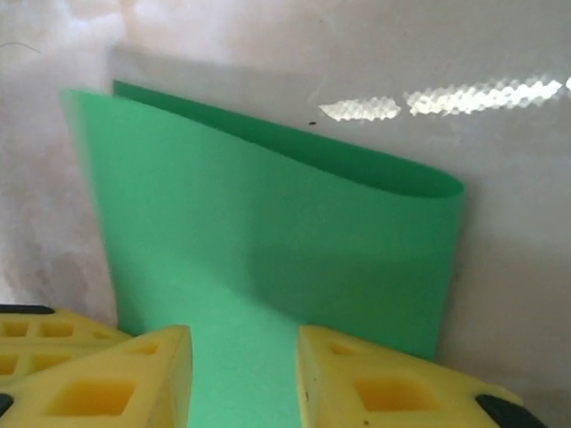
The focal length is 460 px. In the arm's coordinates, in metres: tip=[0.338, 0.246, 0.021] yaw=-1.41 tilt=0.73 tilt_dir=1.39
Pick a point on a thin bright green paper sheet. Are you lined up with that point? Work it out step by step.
Thin bright green paper sheet: pixel (248, 227)
Where the gripper would land if it went straight down: (269, 330)
Gap right in the image ≈ -0.004 m
Gap up in the image ≈ 0.023 m
Image right, in the arm's axes = (cos(yaw), sin(yaw)) = (cos(-1.41), sin(-1.41)) = (0.160, -0.987)
Image up, in the arm's axes = (-sin(yaw), cos(yaw)) = (0.987, 0.160)
Move = gap right × image right + gap up × image up = -0.004 × (0.160, -0.987) + 0.023 × (0.987, 0.160) = (0.022, 0.008) m
Goal = tip + move = (0.338, 0.246) + (0.022, 0.008) = (0.360, 0.254) m
Distance to move = √(0.022² + 0.008²) = 0.023 m
Lined up (within 0.02 m)? 0.023 ≥ 0.02, so no
